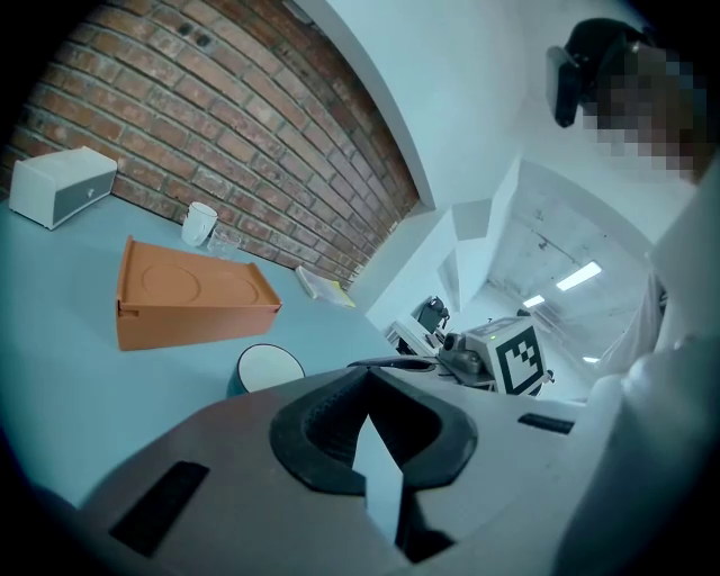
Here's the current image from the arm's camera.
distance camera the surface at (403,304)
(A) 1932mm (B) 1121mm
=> B
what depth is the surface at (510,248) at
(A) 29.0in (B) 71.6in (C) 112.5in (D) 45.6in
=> C
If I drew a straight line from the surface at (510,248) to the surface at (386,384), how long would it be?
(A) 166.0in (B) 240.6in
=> A
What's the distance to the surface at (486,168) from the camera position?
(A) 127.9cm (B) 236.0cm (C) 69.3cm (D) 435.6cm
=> C
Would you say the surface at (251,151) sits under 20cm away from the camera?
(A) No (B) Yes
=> A
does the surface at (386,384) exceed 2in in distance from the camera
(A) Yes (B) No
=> A
